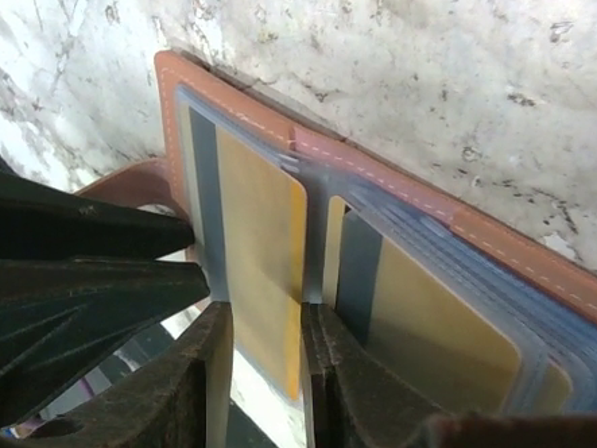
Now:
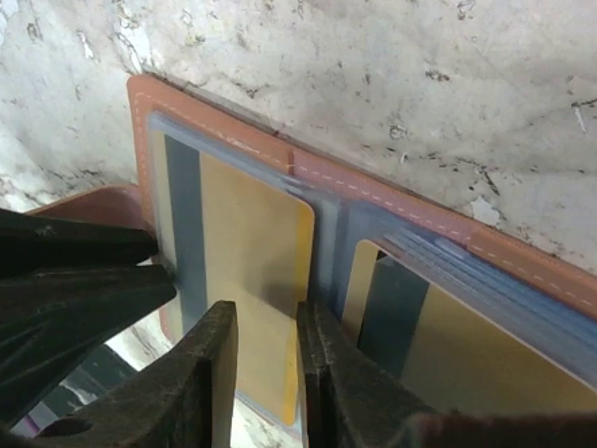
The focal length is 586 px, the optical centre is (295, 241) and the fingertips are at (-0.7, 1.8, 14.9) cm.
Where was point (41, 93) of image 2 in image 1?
[114, 75]
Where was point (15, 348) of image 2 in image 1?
[51, 328]
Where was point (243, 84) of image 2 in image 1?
[313, 87]
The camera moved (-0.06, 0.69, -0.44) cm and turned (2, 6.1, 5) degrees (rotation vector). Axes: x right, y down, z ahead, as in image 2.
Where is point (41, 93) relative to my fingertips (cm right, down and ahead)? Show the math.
Same point in image 1: (114, 75)
Lens distortion: small
Corrected for the turn = (114, 75) rotated by (-2, -6.1, -5) degrees = (32, 110)
Disparity in y = 110 - 93 = 17 px
Pixels from centre = 110 - 241 = -131 px
Depth = (focal length * move down - pixels from centre * move ahead) / disparity = (586 * 0.69 - (-131) * (-0.44)) / 17 = (404.34 - 57.64) / 17 = 346.7 / 17 = 20.4 cm
Right of the camera = (x - centre x) * depth / focal length = (41 - 295) * 20.4 / 586 = -8.8 cm
Down from the camera = (y - centre y) * depth / focal length = (93 - 241) * 20.4 / 586 = -5.2 cm
From the fingertips = (right, down, depth) - fingertips = (-8.8, -5.2, 20.4) - (-0.7, 1.8, 14.9) = (-8.1, -7.0, 5.5) cm
Would closing now pinch that exact spot? no
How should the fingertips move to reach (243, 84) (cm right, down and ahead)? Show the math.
Same point in image 1: (313, 87)
Lens distortion: small
Corrected for the turn = (313, 87) rotated by (-2, -6.1, -5) degrees = (238, 110)
Disparity in y = 110 - 84 = 26 px
Pixels from centre = 110 - 241 = -131 px
Depth = (focal length * move down - pixels from centre * move ahead) / disparity = (586 * 0.69 - (-131) * (-0.44)) / 26 = (404.34 - 57.64) / 26 = 346.7 / 26 = 13.3 cm
Right of the camera = (x - centre x) * depth / focal length = (243 - 295) * 13.3 / 586 = -1.2 cm
Down from the camera = (y - centre y) * depth / focal length = (84 - 241) * 13.3 / 586 = -3.6 cm
From the fingertips = (right, down, depth) - fingertips = (-1.2, -3.6, 13.3) - (-0.7, 1.8, 14.9) = (-0.5, -5.4, -1.6) cm
Would closing now pinch that exact spot? no
